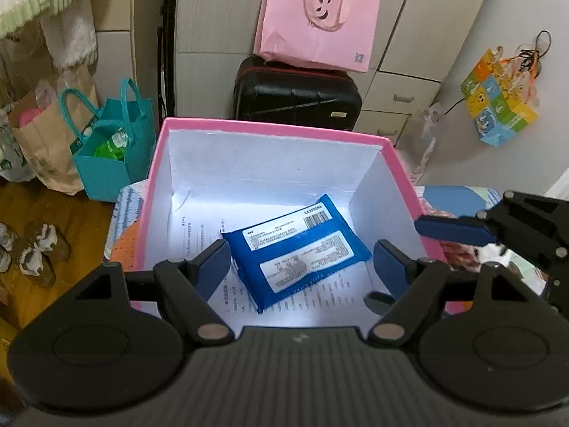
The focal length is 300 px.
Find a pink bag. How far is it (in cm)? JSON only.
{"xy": [316, 21], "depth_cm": 72.2}
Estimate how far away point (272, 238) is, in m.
0.279
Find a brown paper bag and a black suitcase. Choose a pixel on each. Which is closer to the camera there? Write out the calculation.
Brown paper bag: pixel (46, 137), depth ≈ 61.9 cm
Black suitcase: pixel (272, 92), depth ≈ 75.6 cm
Compare the depths: 61.9 < 75.6
Closer to the camera: brown paper bag
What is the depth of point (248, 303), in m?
0.246
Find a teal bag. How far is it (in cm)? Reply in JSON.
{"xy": [102, 176], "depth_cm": 69.5}
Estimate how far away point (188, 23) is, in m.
0.746
